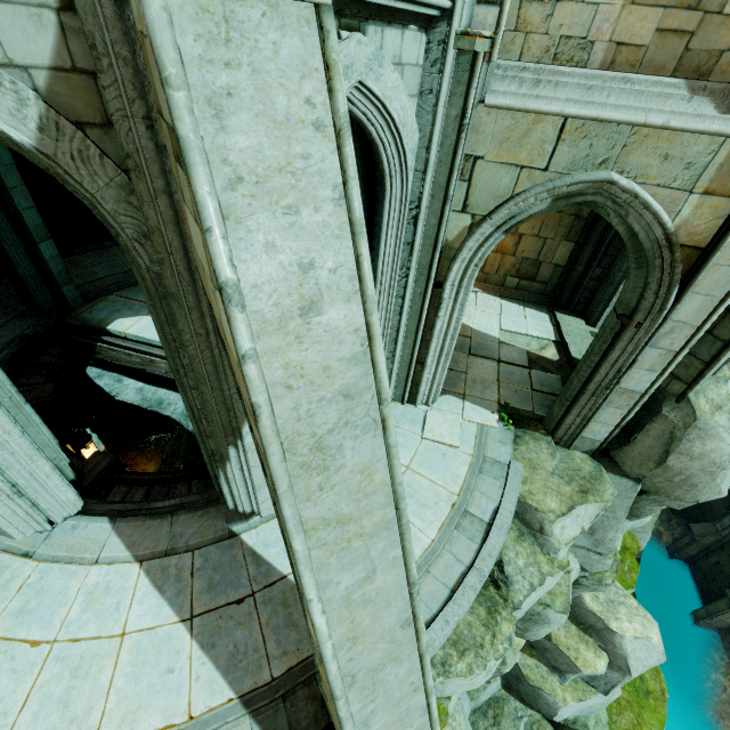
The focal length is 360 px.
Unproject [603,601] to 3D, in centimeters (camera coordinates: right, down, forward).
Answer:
(772, 765, 1180)

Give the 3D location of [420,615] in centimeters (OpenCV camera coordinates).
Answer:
(42, 190, 278)

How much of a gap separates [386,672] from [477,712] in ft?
46.5

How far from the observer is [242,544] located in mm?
5820

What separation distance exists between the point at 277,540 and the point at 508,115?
698 centimetres

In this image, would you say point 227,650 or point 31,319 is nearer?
point 227,650

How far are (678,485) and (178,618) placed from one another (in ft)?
29.8

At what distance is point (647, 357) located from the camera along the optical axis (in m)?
6.12

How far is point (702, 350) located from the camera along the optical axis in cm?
625

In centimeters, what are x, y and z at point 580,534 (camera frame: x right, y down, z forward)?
(408, 321, 692)

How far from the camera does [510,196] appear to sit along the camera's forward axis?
528 cm

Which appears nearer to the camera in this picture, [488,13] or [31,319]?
[488,13]

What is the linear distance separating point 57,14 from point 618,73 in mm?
5569

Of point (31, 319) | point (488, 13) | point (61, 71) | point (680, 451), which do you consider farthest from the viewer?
point (31, 319)

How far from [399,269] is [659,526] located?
26.6m

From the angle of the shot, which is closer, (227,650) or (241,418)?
(241,418)

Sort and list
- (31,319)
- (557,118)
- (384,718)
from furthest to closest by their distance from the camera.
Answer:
(31,319)
(557,118)
(384,718)

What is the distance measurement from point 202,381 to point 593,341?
6.61 m

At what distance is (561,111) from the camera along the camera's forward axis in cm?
450

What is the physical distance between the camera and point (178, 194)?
276 cm

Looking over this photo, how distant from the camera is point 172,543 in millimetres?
5754

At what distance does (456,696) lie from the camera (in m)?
10.2

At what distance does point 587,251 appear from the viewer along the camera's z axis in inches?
413
